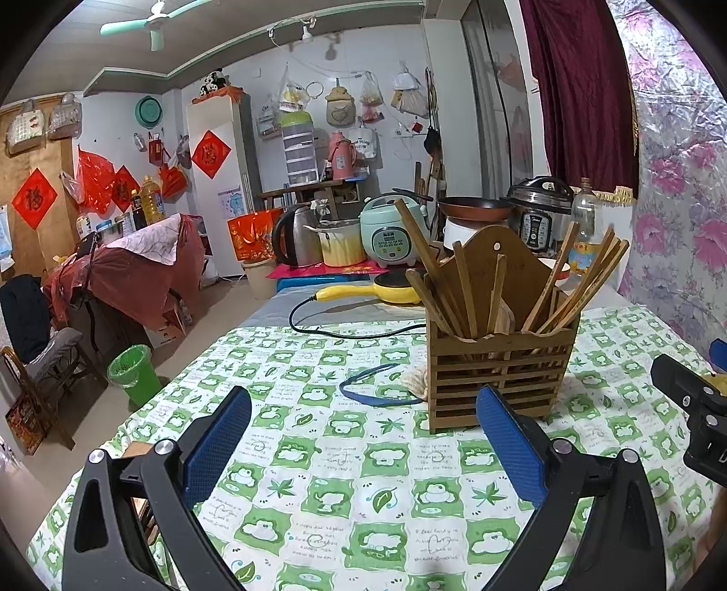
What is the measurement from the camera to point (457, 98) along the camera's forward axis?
1.607 metres

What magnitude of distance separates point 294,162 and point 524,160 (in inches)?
73.28

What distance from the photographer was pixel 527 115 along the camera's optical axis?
5.300ft

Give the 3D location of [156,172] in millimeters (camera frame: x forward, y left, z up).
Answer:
(1940, 2057, 1358)

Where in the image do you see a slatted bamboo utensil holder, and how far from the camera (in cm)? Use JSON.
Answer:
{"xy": [498, 373], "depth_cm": 23.4}

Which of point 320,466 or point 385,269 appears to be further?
point 385,269

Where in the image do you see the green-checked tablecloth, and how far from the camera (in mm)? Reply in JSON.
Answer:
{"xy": [346, 491], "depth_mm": 211}

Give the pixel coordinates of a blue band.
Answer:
(377, 391)

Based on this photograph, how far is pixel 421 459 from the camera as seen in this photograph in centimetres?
23.7

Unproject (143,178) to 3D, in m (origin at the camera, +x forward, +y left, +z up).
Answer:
(1.797, 2.088, 1.236)

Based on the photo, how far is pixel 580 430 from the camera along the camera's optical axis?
0.214m

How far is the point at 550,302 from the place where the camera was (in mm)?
244

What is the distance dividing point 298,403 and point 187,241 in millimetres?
1714

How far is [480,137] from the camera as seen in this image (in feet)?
5.815

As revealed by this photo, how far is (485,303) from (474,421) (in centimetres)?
12.0

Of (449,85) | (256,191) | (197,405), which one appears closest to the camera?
(197,405)

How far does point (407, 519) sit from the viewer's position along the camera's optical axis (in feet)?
0.585

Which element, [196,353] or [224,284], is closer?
[196,353]

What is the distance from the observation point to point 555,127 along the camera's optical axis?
0.684 metres

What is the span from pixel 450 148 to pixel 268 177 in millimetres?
1589
